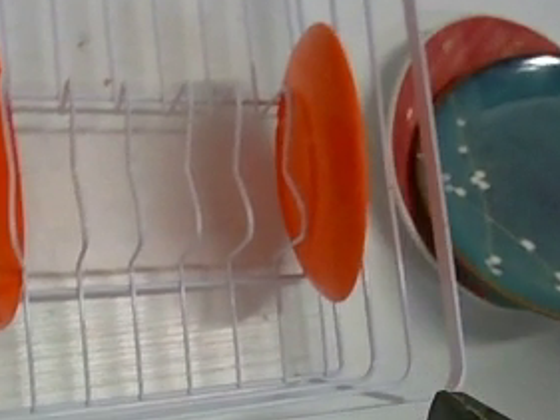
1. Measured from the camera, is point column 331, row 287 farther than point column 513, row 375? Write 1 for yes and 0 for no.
0
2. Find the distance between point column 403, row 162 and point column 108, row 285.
21.1 cm
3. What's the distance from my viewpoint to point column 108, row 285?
44.1 cm
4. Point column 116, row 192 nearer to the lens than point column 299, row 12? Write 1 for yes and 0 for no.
1
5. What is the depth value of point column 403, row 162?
52.7 cm
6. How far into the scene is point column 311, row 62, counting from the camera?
41.1 cm
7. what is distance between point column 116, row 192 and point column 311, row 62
13.6 cm
